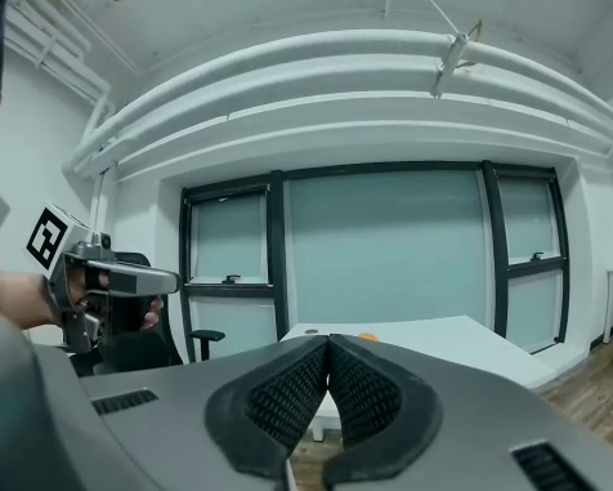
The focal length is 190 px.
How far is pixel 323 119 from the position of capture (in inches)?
44.62

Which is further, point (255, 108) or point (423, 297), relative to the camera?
point (423, 297)

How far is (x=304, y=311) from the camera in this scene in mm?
1471

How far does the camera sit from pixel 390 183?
1.359m

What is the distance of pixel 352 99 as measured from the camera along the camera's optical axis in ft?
3.244

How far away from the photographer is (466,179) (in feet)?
3.972

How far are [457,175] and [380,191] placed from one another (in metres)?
0.677

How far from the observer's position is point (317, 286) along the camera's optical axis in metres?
1.455

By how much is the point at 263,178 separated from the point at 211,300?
113.9cm

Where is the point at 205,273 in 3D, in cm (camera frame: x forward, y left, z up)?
(167.7, 90.8, -25.5)

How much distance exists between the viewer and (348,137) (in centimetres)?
110.1

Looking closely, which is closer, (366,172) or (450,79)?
(450,79)

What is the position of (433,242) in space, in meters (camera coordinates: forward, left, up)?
(1.267, -0.941, 0.014)

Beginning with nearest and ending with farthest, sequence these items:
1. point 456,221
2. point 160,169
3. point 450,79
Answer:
point 450,79 < point 456,221 < point 160,169

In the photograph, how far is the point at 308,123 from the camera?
1.165m

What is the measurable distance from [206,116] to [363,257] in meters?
1.419

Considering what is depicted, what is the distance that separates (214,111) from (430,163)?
5.097 ft

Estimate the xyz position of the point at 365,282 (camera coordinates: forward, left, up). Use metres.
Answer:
(1.374, -0.426, -0.278)

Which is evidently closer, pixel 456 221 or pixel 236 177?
pixel 456 221

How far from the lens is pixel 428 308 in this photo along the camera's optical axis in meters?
1.255

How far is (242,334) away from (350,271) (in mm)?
1048

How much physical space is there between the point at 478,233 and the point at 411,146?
0.881m

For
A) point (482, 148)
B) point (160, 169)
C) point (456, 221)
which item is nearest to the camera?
point (482, 148)
